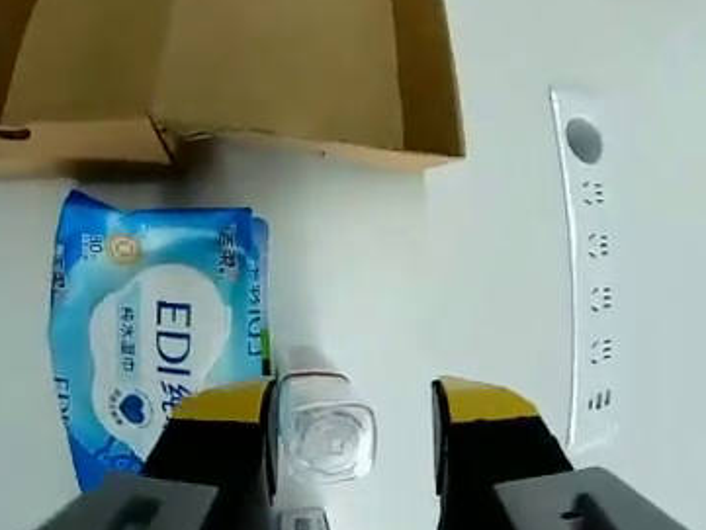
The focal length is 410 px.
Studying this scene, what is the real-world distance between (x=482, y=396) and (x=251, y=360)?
126mm

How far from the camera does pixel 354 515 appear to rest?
0.237 metres

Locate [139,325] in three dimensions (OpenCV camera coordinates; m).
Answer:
(-0.104, 0.033, 0.183)

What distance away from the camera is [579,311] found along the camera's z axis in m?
0.278

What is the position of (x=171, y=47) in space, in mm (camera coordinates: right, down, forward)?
(-78, -89, 144)

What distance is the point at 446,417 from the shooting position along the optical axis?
0.093 metres

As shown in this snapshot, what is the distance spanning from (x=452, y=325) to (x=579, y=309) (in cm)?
10.9

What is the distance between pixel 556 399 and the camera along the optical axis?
27.0 cm

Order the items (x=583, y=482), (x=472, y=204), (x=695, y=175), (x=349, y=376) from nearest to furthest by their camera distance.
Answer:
(x=583, y=482), (x=349, y=376), (x=472, y=204), (x=695, y=175)

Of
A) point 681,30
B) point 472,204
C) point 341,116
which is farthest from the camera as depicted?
point 681,30

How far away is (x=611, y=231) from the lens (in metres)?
0.289

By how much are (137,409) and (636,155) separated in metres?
0.422

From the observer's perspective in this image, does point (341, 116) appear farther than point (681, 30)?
No

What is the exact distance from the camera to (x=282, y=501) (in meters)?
0.229

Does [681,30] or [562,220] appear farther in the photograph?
[681,30]

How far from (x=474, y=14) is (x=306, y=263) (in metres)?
0.236

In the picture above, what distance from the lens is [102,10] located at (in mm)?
214

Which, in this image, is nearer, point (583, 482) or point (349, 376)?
point (583, 482)

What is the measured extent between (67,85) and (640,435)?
0.540 metres

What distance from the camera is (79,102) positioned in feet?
0.692

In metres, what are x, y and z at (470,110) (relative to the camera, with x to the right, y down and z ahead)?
(0.084, -0.107, 0.268)

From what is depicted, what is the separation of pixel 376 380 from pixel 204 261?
124mm

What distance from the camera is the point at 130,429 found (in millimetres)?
180
